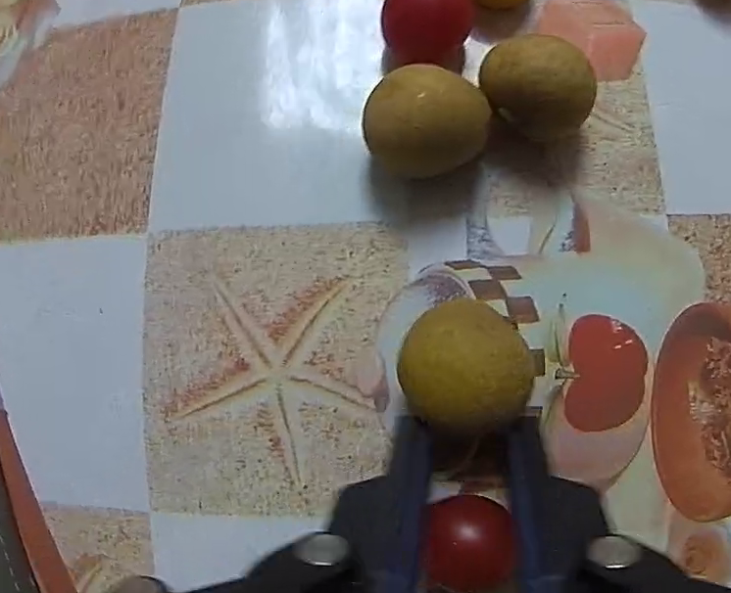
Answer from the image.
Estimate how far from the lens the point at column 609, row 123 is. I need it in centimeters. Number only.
13.8
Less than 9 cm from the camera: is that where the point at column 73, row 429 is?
No.
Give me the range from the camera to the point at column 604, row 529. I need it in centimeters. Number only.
8.3
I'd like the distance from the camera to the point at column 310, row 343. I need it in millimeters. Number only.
134
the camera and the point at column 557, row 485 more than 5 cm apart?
Yes.
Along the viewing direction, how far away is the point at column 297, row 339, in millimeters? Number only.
134
